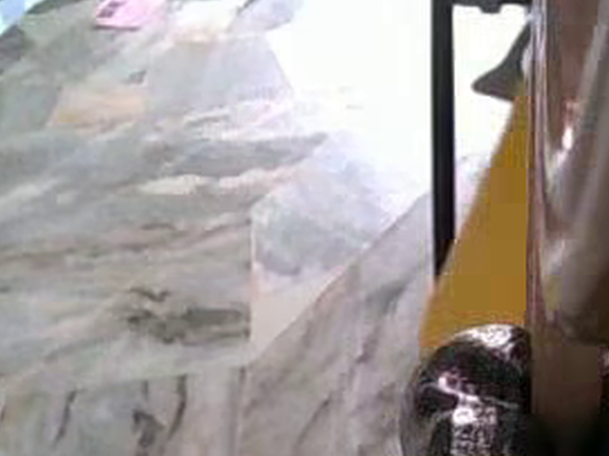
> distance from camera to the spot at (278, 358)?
117 cm
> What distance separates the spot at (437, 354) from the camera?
9 cm
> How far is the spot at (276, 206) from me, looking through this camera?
141 cm
